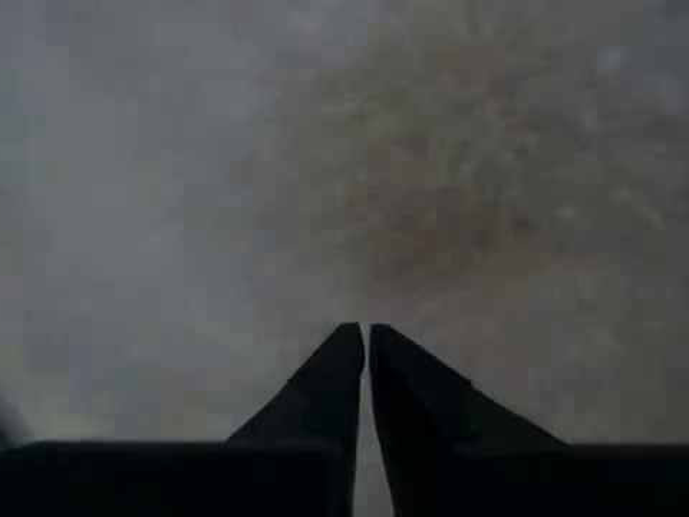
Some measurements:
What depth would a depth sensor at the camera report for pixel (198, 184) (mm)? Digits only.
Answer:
121
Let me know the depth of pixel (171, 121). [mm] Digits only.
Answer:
116
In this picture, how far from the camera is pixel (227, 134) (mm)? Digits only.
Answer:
114
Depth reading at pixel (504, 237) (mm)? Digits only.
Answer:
111
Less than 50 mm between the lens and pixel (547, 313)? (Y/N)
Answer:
N
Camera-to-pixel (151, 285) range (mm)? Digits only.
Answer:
135
